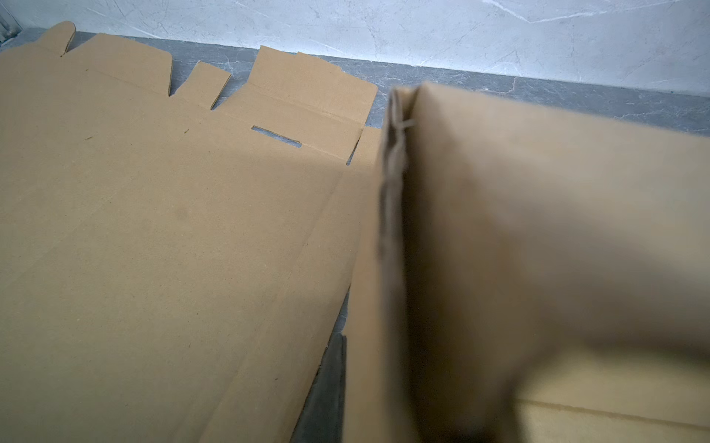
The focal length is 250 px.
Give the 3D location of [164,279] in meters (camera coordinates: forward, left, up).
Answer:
(0.171, 0.131, -0.045)

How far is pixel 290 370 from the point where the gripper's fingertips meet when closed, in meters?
0.079

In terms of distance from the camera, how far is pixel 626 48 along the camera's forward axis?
396 millimetres

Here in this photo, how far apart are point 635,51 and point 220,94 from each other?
2.061ft

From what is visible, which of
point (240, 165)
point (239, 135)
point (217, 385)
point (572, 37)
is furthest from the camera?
point (572, 37)

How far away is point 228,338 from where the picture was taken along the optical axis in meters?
0.156

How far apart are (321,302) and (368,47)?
363 mm

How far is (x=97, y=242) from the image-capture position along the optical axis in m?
0.180

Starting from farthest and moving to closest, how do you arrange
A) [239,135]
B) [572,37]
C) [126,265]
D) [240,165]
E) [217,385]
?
[572,37], [239,135], [240,165], [126,265], [217,385]

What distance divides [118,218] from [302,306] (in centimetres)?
15.8

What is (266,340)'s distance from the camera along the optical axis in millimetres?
157

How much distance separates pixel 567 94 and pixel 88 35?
67.3 centimetres

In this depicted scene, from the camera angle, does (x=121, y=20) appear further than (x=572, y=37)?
No

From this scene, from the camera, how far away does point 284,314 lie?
0.544 ft

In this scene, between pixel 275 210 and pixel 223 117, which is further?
pixel 223 117

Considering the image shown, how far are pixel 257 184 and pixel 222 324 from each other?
0.110 meters

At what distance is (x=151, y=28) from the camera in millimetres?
357

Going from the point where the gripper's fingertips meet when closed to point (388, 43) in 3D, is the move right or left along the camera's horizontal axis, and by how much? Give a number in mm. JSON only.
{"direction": "right", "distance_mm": 53}

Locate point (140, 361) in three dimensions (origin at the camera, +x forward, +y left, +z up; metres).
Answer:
(0.145, 0.125, -0.084)

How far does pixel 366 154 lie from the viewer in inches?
9.93

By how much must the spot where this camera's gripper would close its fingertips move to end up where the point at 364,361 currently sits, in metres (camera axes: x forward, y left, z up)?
(0.046, -0.006, -0.030)

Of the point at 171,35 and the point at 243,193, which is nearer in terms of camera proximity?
the point at 243,193

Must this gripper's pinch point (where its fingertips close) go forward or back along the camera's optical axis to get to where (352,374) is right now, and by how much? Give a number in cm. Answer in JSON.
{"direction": "back", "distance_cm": 2.1}

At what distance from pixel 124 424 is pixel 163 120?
0.779 feet

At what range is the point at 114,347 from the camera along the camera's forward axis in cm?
14.8

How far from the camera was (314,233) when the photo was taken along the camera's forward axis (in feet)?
0.660

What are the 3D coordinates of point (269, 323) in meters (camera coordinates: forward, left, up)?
(0.163, 0.056, -0.070)
